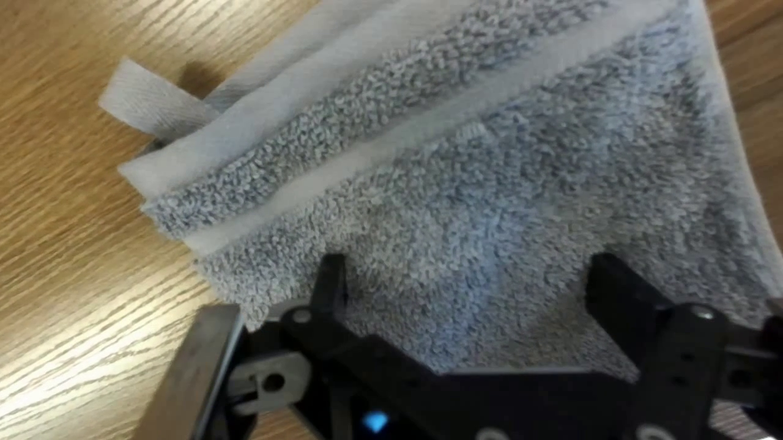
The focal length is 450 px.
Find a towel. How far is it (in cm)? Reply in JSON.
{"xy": [526, 147], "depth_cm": 14.1}
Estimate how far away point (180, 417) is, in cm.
8.0
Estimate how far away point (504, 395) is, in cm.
8.9
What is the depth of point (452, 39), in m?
0.129
